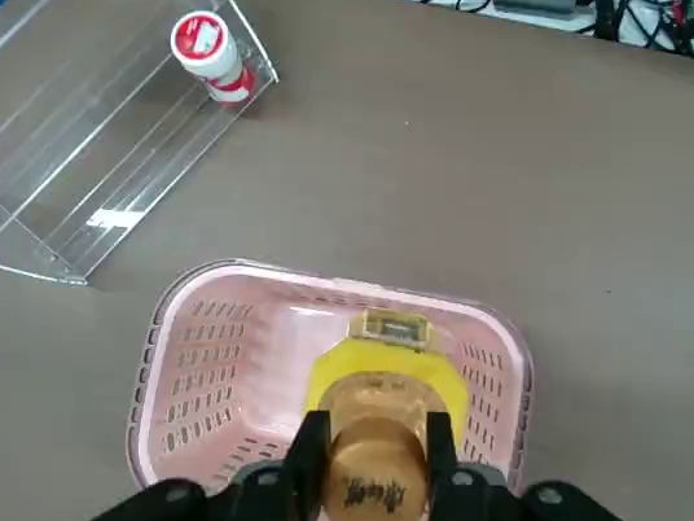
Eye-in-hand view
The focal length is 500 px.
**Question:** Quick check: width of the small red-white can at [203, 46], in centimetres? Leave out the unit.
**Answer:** 4.9

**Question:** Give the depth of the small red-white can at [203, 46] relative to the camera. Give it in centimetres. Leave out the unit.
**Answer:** 45.5

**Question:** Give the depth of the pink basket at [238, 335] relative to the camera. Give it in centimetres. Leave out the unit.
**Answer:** 52.5

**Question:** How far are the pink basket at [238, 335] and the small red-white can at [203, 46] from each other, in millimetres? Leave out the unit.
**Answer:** 281

